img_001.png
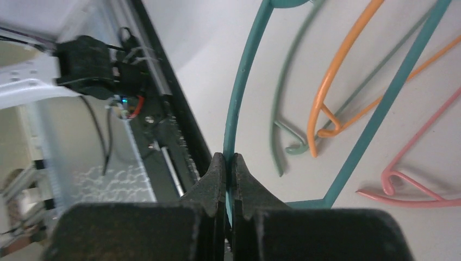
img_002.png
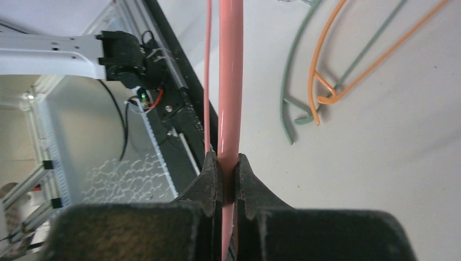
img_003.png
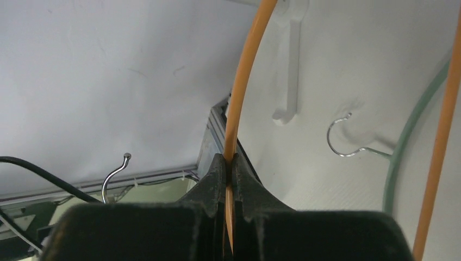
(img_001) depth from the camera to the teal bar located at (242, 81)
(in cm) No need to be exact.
14
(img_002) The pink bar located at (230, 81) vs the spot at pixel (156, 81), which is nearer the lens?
pink bar located at (230, 81)
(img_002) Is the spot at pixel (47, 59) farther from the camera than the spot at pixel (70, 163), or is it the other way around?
spot at pixel (70, 163)
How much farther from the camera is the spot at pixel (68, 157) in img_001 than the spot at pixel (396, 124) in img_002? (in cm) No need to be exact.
29
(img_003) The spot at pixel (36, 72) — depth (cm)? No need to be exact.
45
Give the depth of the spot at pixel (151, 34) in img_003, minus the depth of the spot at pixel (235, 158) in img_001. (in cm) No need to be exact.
36
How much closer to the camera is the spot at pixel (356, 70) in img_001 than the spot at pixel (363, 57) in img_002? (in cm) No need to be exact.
7
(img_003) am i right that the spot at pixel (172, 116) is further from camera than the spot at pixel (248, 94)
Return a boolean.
true
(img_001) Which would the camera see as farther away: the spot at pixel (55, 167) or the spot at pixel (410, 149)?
spot at pixel (55, 167)
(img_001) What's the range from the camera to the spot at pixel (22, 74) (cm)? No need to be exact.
34
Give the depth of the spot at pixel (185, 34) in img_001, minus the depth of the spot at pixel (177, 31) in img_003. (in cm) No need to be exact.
-7
